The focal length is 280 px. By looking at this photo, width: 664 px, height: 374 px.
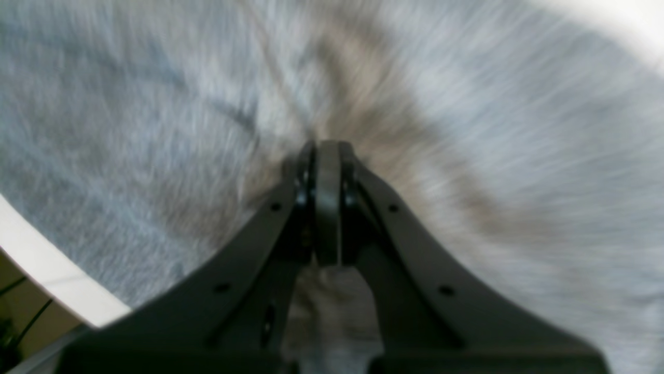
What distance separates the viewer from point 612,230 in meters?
0.12

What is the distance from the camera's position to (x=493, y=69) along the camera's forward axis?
117 mm

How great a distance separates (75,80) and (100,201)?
0.216 feet

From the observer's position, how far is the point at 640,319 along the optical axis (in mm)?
131

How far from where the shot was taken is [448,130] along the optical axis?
125 millimetres

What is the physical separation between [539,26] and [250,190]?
0.14m

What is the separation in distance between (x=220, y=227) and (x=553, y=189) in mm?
161

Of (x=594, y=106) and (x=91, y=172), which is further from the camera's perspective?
(x=91, y=172)

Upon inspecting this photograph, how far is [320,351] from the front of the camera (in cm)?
14.5

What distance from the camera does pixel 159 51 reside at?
0.455 ft

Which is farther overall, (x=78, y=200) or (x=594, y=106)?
(x=78, y=200)

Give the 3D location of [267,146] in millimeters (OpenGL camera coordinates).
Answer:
(-32, 20, -139)

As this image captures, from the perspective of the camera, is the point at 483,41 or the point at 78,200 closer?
the point at 483,41

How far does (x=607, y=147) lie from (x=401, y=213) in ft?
0.34

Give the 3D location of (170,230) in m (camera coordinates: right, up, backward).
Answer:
(-0.090, -0.024, -0.157)

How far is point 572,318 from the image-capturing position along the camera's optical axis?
0.446ft

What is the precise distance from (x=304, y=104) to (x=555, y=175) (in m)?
0.12

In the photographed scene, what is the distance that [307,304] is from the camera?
0.468 feet

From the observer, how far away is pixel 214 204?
15.0 centimetres

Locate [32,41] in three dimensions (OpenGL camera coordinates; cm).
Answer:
(-16.1, 7.8, -14.8)

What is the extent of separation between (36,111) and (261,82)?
0.13m
